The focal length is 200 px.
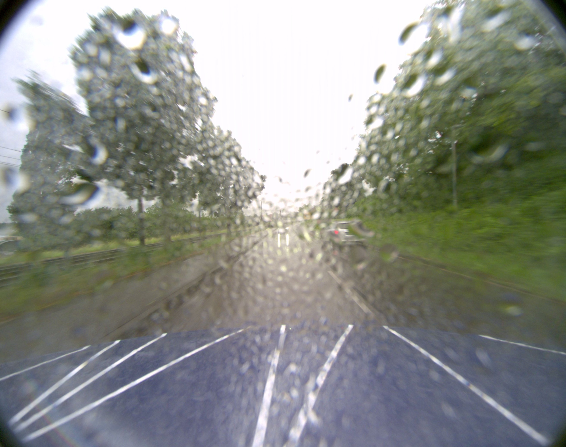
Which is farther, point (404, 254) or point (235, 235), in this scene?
point (235, 235)

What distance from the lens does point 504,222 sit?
694 centimetres

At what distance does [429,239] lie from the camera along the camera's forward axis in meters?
9.08

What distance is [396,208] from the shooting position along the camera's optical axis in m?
22.6

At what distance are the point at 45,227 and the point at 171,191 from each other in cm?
6473

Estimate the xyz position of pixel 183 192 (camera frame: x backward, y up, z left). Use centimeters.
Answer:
(-905, 151, 456)

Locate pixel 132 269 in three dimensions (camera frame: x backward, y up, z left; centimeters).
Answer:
(-622, -137, 476)

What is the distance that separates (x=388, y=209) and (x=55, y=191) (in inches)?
2927

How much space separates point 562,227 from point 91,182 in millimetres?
14358

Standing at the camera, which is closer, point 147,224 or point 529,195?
point 529,195

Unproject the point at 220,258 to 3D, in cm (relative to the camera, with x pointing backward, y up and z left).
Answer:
(-883, -146, 283)

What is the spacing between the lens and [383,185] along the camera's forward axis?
2247 centimetres

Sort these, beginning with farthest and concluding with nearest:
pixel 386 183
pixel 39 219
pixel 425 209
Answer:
pixel 39 219 → pixel 386 183 → pixel 425 209

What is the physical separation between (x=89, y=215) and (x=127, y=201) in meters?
51.8

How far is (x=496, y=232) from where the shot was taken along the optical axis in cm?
647

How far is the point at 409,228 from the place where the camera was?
38.8 ft

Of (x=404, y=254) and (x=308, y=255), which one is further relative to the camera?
(x=308, y=255)

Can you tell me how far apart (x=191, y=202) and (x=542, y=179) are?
56.4 ft

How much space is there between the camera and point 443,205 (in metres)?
15.7

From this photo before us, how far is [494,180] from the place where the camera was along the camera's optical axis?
1229 cm

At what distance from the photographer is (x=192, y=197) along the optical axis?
9317 mm

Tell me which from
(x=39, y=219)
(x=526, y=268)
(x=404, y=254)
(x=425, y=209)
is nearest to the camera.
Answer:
(x=526, y=268)

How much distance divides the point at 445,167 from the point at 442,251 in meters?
17.1
